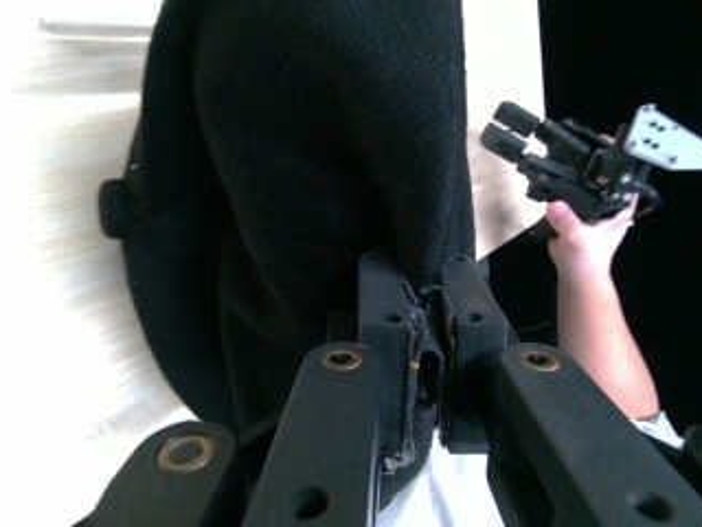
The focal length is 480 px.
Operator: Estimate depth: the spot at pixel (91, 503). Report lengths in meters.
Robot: Its depth is about 0.240 meters.
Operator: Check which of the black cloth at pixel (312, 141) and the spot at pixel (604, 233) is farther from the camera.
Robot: The spot at pixel (604, 233).
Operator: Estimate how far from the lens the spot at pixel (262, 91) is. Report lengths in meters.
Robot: Roughly 0.119 meters.
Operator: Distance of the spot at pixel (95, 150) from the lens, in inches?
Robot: Its depth is about 9.1 inches.
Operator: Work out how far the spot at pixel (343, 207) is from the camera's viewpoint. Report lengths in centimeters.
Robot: The camera is 11.8 centimeters from the spot at pixel (343, 207).
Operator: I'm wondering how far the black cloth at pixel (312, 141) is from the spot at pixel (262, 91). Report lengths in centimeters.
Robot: Approximately 1.7 centimeters.
